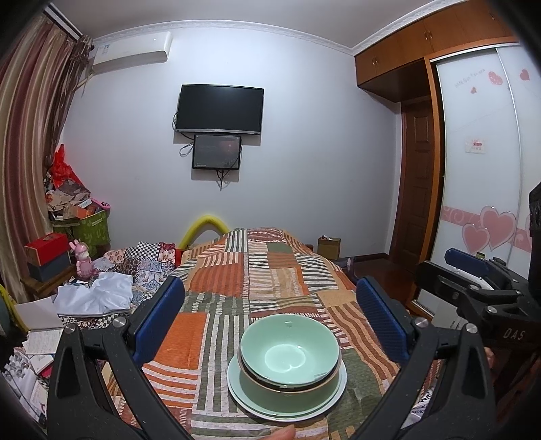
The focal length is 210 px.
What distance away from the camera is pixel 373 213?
223.1 cm

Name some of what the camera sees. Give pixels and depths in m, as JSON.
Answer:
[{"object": "striped patchwork bedspread", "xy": [236, 290], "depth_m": 0.606}, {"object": "pale green plate", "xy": [246, 396], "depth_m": 0.221}]

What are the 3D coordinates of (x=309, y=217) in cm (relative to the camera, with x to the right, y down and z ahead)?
(37.4, -1.1, 201.3)

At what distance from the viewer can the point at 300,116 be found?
5.807 feet

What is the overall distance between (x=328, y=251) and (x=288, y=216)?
1.622ft

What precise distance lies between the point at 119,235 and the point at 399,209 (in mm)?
3048

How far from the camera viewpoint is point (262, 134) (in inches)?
67.93

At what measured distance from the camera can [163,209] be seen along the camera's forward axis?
5.403 feet

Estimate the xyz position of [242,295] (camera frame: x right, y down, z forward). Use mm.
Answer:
(-84, 231, 593)

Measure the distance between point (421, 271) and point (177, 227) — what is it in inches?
72.88

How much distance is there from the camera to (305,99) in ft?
5.714

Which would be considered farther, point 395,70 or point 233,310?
point 395,70

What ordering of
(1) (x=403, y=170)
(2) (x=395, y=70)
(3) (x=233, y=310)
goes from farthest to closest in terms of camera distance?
(1) (x=403, y=170)
(2) (x=395, y=70)
(3) (x=233, y=310)

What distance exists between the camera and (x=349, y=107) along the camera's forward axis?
1.867m

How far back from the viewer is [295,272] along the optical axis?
0.737m

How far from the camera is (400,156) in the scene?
2.105 meters

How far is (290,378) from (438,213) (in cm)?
147.2

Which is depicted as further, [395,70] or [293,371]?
[395,70]
